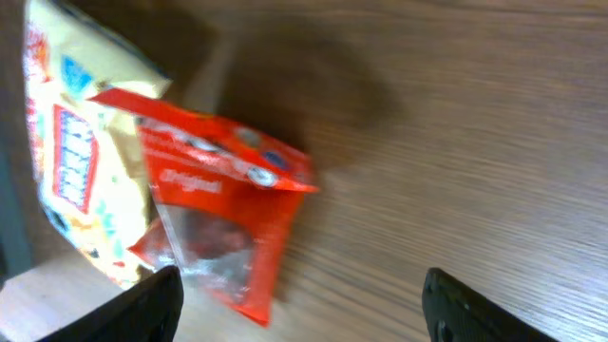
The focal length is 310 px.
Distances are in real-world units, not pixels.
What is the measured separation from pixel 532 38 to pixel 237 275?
0.175m

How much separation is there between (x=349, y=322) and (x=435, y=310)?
0.117 metres

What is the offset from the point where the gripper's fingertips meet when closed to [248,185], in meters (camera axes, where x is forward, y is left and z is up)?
(0.074, 0.029, 0.026)

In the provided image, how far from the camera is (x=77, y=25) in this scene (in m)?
0.195

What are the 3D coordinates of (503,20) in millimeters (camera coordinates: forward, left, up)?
(119, -79, 58)

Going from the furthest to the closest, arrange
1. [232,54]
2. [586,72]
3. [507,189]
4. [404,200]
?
[232,54]
[404,200]
[507,189]
[586,72]

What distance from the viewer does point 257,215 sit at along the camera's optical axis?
167mm

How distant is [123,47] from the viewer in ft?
0.615

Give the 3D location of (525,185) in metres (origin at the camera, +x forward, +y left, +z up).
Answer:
(0.129, -0.095, -0.007)

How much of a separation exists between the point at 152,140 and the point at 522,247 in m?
0.182

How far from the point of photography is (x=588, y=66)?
0.364 feet

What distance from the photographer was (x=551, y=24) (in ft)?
0.369

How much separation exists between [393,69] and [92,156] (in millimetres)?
218

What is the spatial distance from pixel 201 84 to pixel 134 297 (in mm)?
154

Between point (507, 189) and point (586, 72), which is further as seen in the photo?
point (507, 189)

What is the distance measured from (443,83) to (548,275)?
95 millimetres

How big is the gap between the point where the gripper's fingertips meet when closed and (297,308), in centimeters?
12.6

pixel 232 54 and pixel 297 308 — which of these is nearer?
pixel 232 54

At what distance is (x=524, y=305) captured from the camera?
0.461 feet

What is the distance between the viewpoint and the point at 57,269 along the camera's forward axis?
1.242 ft

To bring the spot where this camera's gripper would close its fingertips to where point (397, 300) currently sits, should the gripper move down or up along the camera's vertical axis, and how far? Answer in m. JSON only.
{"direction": "down", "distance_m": 0.038}

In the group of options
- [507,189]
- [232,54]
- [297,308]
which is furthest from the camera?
[297,308]

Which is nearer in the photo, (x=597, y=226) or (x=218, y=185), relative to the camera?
(x=597, y=226)

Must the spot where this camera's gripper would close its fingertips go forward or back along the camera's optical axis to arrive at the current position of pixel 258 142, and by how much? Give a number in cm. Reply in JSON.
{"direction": "forward", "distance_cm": 6.0}

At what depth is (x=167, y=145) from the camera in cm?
15.7

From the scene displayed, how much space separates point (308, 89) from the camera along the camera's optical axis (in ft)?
0.538

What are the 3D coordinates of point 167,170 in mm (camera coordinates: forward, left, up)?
(159, 69, 0)
